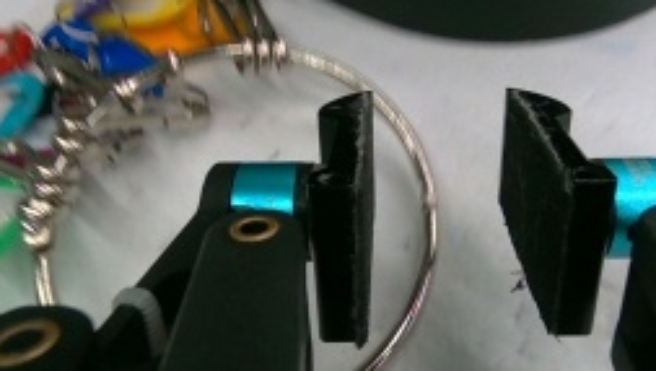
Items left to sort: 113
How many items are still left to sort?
There are 113 items left to sort.

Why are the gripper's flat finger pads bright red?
The gripper's flat finger pads are actually black, not red.

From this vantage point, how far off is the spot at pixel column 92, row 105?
14.0 cm.

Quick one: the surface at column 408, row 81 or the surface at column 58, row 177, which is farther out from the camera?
The surface at column 408, row 81.

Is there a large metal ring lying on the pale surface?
Yes, a large silvery metal ring is lying there.

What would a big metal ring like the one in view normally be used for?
A ring like that is normally used to hold keys, tags or other small items together.

